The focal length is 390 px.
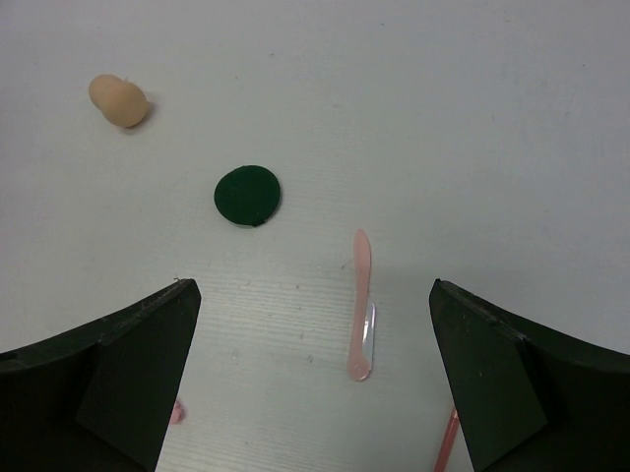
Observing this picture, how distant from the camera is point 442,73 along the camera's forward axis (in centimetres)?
32.7

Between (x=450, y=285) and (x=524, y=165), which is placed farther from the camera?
(x=524, y=165)

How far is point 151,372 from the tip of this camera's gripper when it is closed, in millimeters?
64

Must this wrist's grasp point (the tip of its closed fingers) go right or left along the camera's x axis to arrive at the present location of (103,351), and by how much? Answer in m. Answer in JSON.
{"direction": "left", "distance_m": 0.046}

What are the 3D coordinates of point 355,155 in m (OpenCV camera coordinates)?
(0.035, -0.063, 0.311)

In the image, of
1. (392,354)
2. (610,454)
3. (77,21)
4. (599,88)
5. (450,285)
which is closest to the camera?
(610,454)

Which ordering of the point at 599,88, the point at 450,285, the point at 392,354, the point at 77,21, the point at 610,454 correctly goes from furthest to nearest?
the point at 77,21
the point at 599,88
the point at 392,354
the point at 450,285
the point at 610,454

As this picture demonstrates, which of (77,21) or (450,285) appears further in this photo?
(77,21)

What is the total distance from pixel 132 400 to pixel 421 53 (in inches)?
13.49

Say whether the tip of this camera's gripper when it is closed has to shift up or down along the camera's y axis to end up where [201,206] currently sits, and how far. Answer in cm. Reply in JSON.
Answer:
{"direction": "up", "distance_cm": 4.3}

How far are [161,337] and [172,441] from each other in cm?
18.3

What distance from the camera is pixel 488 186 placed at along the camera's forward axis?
0.949 feet

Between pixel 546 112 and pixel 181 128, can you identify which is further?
pixel 181 128

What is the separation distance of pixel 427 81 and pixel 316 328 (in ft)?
0.737

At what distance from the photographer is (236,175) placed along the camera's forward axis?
1.018 ft

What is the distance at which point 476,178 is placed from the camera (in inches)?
11.50

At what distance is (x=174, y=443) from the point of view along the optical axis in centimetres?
25.5

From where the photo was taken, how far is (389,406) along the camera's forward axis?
24.8cm

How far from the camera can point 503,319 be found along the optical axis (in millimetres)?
98

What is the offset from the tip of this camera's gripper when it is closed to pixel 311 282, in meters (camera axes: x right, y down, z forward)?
(0.000, 0.014, 0.132)

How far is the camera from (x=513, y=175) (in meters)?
0.289

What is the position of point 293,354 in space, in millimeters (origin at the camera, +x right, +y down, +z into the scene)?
(-12, 82, 266)

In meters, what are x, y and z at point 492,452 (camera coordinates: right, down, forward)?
(0.045, 0.054, 0.096)

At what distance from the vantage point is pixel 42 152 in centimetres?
35.0

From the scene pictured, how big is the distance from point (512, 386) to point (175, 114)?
34.0cm

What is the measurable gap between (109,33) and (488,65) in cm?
36.6

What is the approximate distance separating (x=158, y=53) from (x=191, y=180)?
5.85 inches
